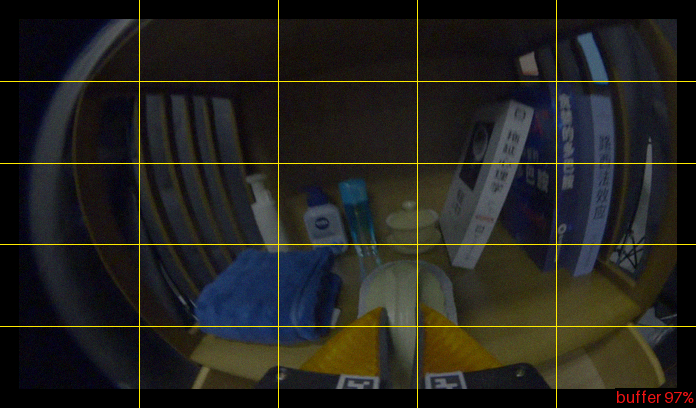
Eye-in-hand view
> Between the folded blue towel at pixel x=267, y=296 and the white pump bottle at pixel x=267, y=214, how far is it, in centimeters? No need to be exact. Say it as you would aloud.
nineteen centimetres
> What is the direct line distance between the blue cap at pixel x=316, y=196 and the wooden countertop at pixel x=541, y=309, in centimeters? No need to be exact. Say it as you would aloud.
thirty-six centimetres
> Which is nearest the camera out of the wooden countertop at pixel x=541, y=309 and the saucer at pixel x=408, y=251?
the wooden countertop
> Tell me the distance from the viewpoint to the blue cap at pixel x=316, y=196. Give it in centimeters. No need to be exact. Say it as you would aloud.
forty centimetres
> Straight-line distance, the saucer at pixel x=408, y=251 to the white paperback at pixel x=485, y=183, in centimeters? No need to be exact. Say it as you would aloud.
seventeen centimetres
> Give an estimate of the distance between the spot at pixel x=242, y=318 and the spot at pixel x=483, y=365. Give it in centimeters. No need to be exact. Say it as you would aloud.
twenty-four centimetres
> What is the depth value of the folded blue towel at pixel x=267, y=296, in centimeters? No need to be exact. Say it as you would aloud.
twenty-five centimetres
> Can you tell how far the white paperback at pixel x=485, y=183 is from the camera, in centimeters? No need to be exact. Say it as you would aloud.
twenty-six centimetres
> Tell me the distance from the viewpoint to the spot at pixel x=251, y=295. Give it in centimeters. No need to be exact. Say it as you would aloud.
twenty-five centimetres
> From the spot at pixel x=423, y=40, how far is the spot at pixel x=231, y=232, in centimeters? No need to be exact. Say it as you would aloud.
forty-five centimetres
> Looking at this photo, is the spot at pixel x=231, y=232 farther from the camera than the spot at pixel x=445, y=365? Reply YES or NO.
YES
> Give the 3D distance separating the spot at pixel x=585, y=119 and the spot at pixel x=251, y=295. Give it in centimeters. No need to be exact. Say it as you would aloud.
forty-two centimetres
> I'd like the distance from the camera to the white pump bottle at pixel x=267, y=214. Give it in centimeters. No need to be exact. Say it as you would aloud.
forty-one centimetres
